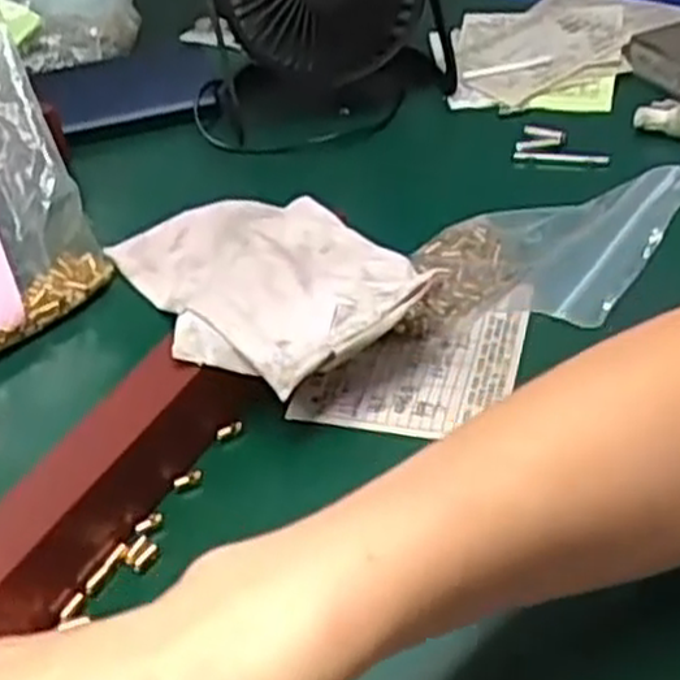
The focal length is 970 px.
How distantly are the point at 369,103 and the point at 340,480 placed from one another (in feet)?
1.015

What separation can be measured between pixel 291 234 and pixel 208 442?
0.332ft

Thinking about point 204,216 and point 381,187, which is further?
point 381,187

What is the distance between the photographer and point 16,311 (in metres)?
0.452

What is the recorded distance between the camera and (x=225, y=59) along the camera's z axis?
60.3 centimetres

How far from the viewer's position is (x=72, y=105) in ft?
2.082

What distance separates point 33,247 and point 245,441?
152 mm

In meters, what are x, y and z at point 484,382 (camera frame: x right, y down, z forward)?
(0.060, 0.018, 0.406)

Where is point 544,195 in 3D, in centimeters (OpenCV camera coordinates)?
(11.7, -8.3, 55.9)

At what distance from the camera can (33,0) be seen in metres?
0.667

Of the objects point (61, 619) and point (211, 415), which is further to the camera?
point (211, 415)

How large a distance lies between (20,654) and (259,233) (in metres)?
0.265

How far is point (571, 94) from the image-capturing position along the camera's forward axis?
59.4 cm

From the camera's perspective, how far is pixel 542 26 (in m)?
0.656

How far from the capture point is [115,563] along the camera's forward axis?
348mm

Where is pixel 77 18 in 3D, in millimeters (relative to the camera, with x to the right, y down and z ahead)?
(-181, -222, 669)

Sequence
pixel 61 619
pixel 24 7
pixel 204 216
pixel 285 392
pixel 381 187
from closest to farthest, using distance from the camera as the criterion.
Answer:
pixel 61 619
pixel 285 392
pixel 204 216
pixel 381 187
pixel 24 7

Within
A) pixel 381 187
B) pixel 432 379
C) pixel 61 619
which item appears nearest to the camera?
pixel 61 619

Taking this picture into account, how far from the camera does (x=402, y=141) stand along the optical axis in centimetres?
57.2

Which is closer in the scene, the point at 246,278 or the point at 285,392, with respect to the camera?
the point at 285,392

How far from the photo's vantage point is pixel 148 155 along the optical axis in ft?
2.005

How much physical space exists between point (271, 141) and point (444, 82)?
12.6cm

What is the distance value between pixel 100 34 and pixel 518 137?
0.970 ft
